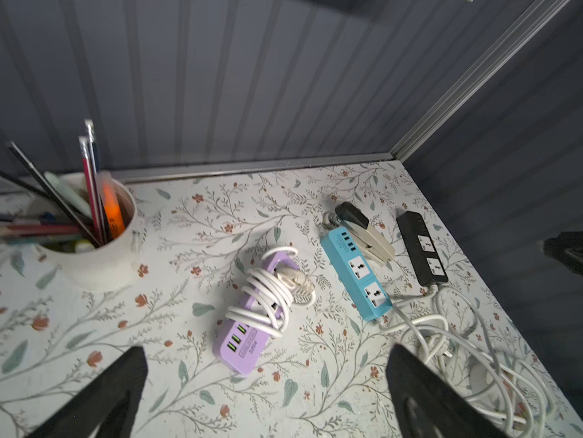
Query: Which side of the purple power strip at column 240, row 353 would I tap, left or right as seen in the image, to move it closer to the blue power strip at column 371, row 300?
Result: left
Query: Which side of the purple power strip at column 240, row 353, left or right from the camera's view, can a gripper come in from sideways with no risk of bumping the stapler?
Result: left
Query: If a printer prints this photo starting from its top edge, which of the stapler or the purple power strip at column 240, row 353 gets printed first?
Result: the stapler
